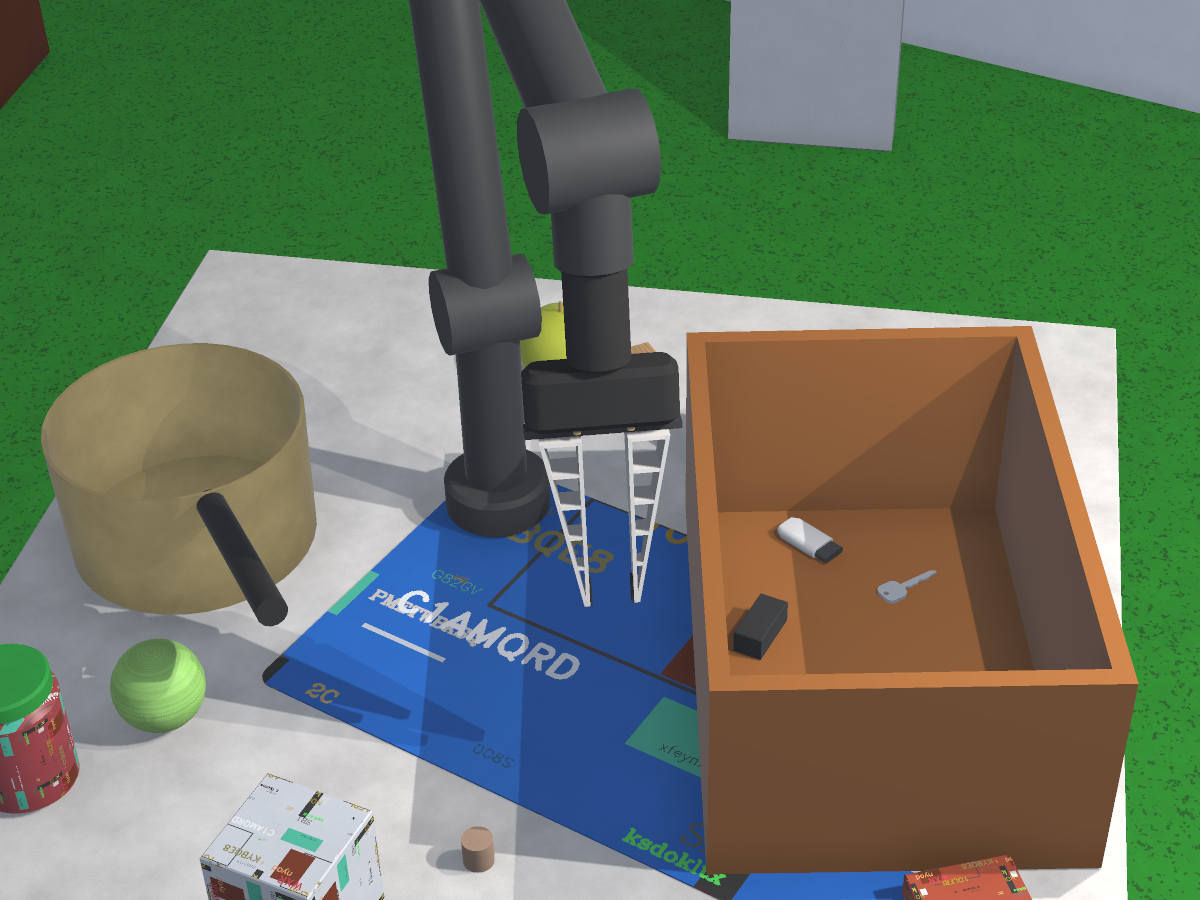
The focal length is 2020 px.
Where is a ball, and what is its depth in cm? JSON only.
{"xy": [158, 685], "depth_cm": 140.5}
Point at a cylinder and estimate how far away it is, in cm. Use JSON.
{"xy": [477, 849], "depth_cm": 132.8}
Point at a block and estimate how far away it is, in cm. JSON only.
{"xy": [760, 626], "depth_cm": 148.5}
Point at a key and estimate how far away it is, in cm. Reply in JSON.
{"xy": [898, 589], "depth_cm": 153.9}
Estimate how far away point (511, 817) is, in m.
1.378
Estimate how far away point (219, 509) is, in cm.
145.5
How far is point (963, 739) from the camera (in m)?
1.255
